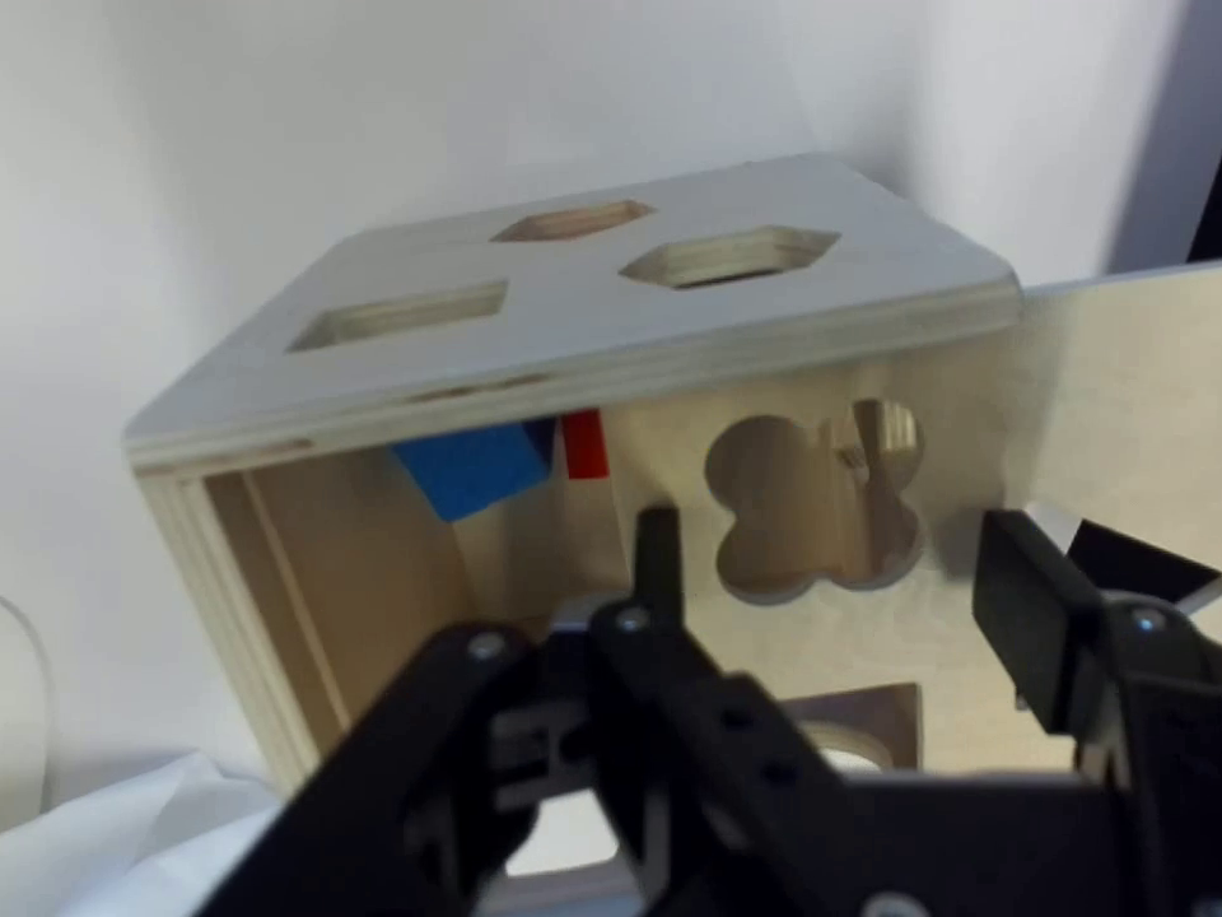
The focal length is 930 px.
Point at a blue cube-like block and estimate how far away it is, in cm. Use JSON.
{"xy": [472, 466], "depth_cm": 21.7}
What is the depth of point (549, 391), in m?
0.14
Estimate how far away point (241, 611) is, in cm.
15.2
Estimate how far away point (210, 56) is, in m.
0.25
